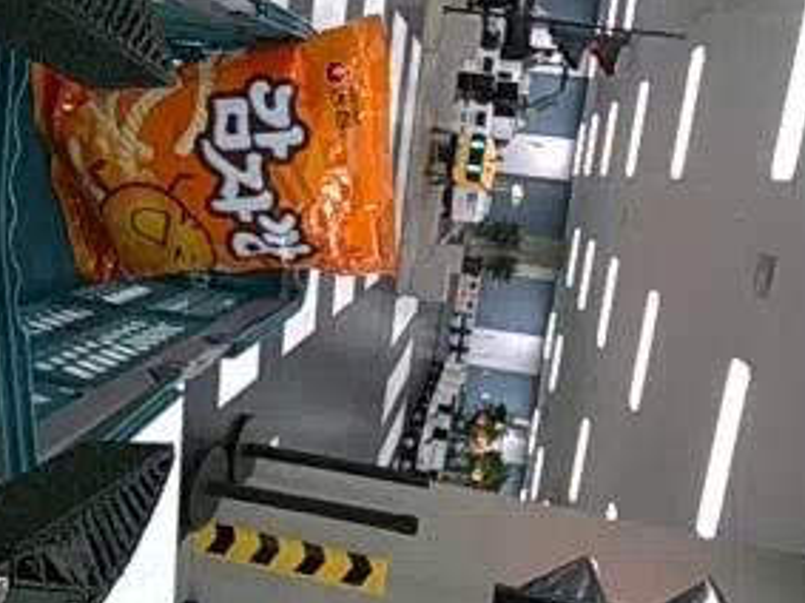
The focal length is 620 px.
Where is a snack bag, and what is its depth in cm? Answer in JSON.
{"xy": [220, 172], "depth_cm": 38.1}
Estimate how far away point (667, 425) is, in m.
5.222
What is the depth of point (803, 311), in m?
3.262
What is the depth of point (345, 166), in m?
0.391
